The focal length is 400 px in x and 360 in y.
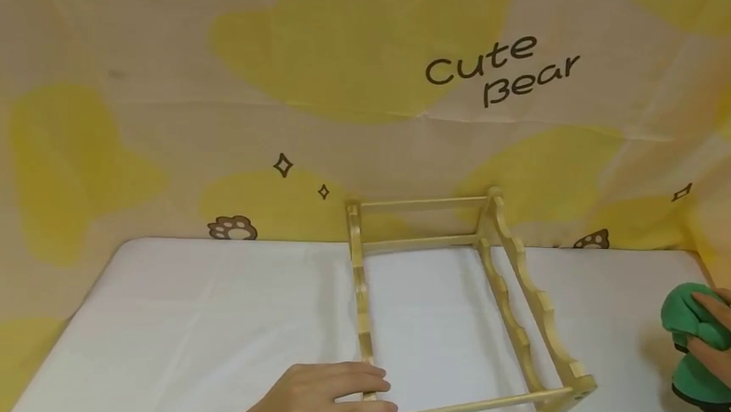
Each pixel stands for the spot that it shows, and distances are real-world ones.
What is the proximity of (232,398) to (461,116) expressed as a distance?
1.589ft

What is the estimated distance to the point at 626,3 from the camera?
41.0 centimetres

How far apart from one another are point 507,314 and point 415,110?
34.6 centimetres

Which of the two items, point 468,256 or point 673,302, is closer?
point 673,302

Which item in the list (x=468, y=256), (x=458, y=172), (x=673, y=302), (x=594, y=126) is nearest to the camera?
(x=673, y=302)

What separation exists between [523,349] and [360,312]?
0.794 feet

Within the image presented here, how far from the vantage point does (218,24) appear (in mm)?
455

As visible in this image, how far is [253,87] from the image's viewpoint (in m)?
0.506

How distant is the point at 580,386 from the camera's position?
14.00 inches

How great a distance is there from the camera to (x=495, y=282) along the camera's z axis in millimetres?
604

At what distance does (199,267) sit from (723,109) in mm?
816

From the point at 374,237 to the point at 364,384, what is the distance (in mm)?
369

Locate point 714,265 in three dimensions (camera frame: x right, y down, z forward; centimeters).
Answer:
(58.3, 10.6, 57.4)

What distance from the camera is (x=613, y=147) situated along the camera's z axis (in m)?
0.512

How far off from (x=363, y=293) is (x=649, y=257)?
52.8 centimetres

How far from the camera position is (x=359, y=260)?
0.506 meters

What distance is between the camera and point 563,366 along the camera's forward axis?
387mm

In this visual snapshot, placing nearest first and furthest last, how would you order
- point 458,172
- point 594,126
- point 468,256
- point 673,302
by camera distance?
1. point 673,302
2. point 594,126
3. point 458,172
4. point 468,256

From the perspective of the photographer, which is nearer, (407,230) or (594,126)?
(594,126)

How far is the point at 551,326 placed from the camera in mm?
427

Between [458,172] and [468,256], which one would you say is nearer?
[458,172]

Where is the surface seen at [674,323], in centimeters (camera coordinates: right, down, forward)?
(37.2, 15.7, 41.7)

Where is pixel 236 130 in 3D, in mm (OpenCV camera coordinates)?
(-157, -104, 553)
